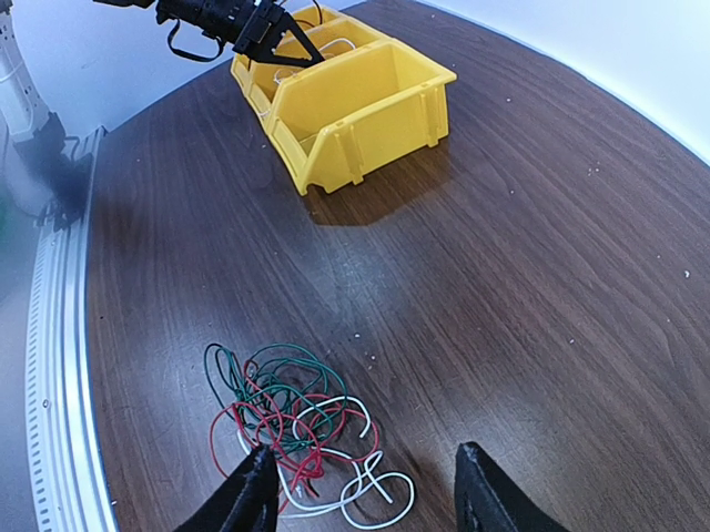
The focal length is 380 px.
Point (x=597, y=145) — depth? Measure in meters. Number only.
0.337

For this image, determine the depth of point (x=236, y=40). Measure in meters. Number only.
0.351

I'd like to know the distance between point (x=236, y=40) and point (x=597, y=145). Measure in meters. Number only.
0.410

